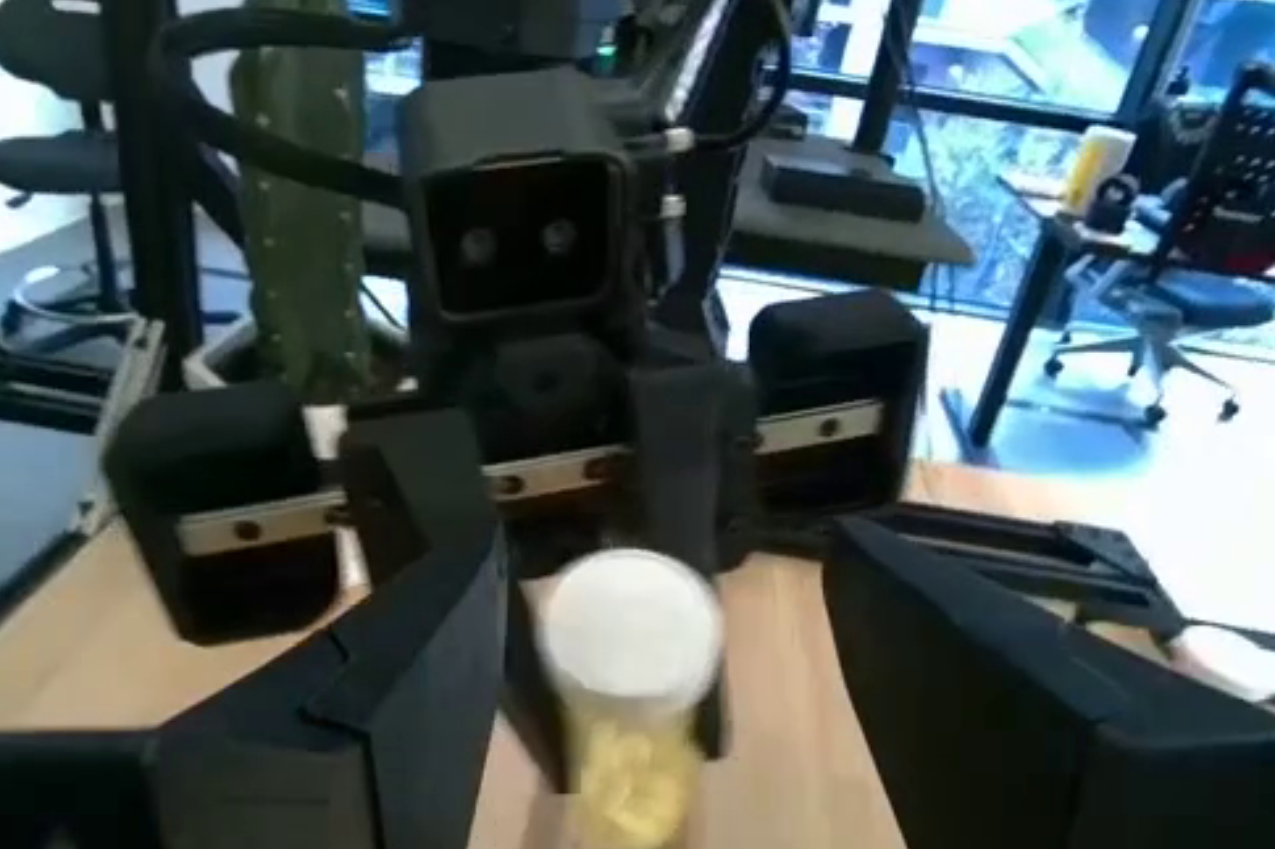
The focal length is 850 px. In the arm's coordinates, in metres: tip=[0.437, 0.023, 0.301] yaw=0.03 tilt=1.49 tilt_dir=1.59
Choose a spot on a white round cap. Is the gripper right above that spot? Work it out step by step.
White round cap: pixel (629, 619)
Spot straight below the gripper: (647, 692)
Gap right in the picture ≈ -0.004 m
Gap up in the picture ≈ 0.011 m
Picture right, in the arm's axes = (cos(yaw), sin(yaw)) = (cos(0.03), sin(0.03)) = (1.000, 0.030)
Picture up, in the arm's axes = (-sin(yaw), cos(yaw)) = (-0.030, 1.000)
Move = gap right · picture right + gap up · picture up = -0.004 · (1.000, 0.030) + 0.011 · (-0.030, 1.000) = (-0.004, 0.011) m
Goal = tip + move = (0.437, 0.023) + (-0.004, 0.011) = (0.433, 0.034) m
Length of the move = √((-0.004)² + 0.011²) = 0.012 m
Lined up (within 0.02 m)? 0.012 < 0.02, so yes
